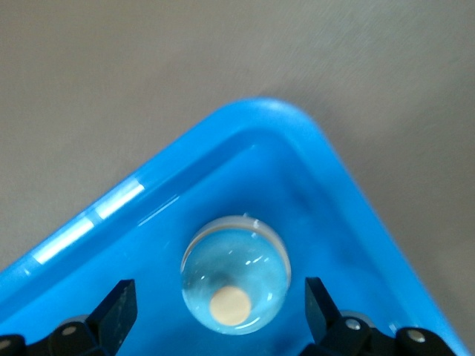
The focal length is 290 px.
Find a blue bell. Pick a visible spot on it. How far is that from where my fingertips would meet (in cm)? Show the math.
Where the fingertips would meet: at (220, 283), depth ≈ 16.4 cm
Blue bell: at (235, 274), depth ≈ 13.8 cm
Forward = object depth - fingertip depth = 13.8 - 16.4 = -2.6 cm
Right of the fingertips ≈ 0.9 cm
Down from the fingertips ≈ -1.4 cm
Straight-line distance = √(forward² + right² + down²) = √((-2.6)² + 0.9² + (-1.4)²) = 3.1 cm
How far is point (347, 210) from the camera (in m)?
0.138
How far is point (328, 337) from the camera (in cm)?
9.7
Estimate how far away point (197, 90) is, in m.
0.169
